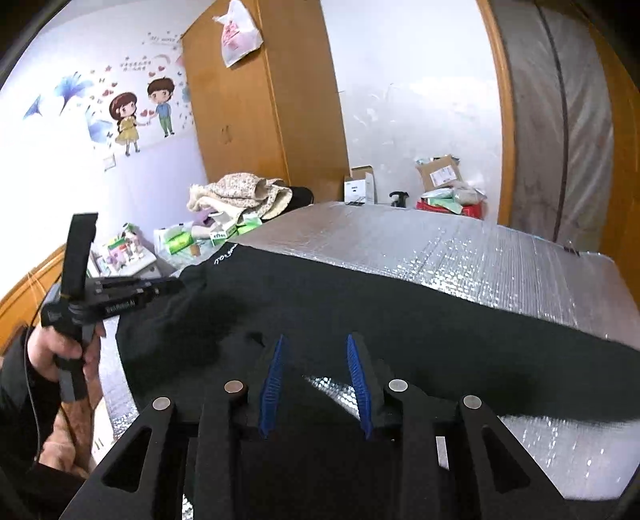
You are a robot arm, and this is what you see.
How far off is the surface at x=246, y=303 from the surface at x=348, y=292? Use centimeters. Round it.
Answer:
14 cm or so.
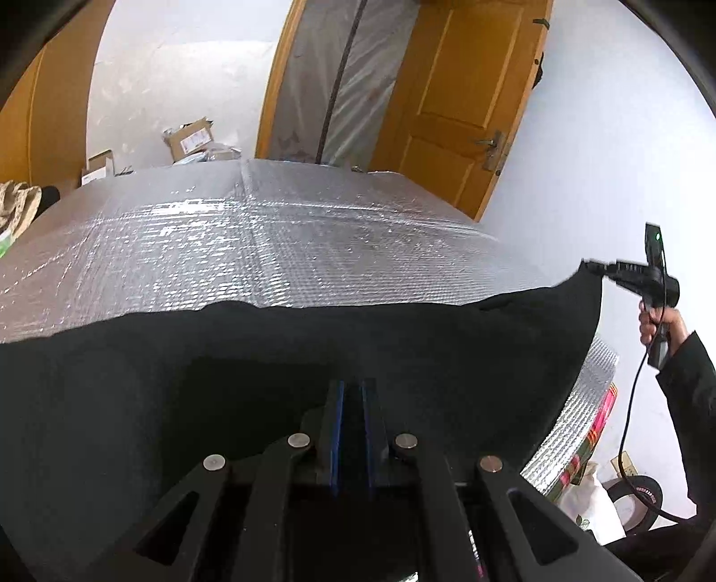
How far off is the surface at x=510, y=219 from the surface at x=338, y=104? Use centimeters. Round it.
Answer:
123 cm or so.
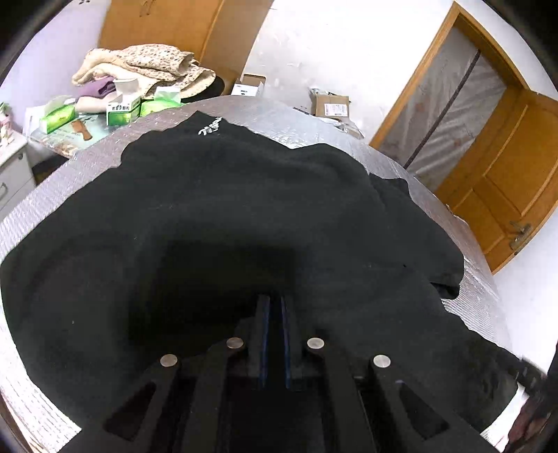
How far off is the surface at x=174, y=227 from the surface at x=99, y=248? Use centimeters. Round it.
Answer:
5 cm or so.
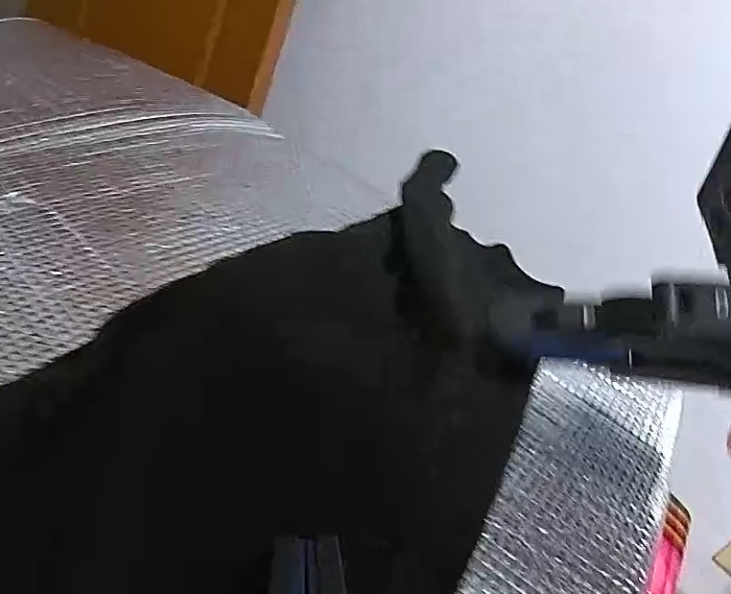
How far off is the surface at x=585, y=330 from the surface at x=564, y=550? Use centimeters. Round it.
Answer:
9 cm or so.
